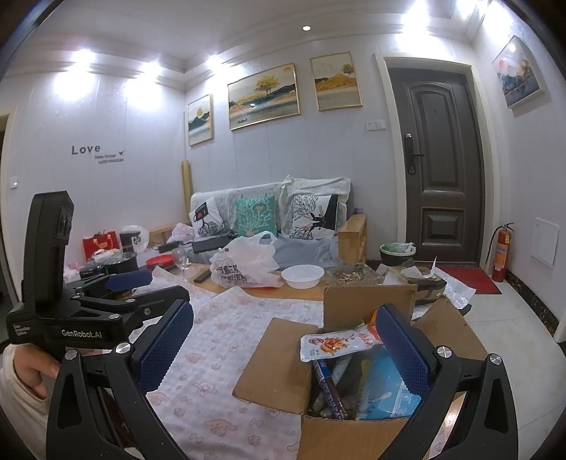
Prompt: Report the depth value at the dark stick pack at 327,384.
[A] 4.4 cm
[B] 19.5 cm
[C] 2.1 cm
[D] 9.3 cm
Response: B

Prompt: Depth reading at the point at 289,288?
[A] 68.7 cm
[B] 98.0 cm
[C] 139.8 cm
[D] 199.4 cm
Response: A

Prompt: is the point at 361,165 nearer to camera compared to the blue bag at 386,389
[A] No
[B] Yes
Response: A

Prompt: Could you check which is nearer to the camera, the point at 264,107 or the point at 207,171?
[A] the point at 264,107
[B] the point at 207,171
Response: A

Prompt: Tell me if the point at 223,113 is beyond 89 cm from the camera.
[A] Yes
[B] No
Response: A

Prompt: Tell me the distance between the camera and the point at 156,282.
[A] 63.8 cm
[B] 37.4 cm
Response: A

Prompt: Depth reading at the point at 194,326?
[A] 49.9 cm
[B] 87.2 cm
Response: A

Prompt: Estimate, in the real 3D scene, the distance from the blue bag at 386,389 to the point at 264,107.
[A] 70.2 cm
[B] 125.7 cm
[C] 403.2 cm
[D] 225.1 cm
Response: D

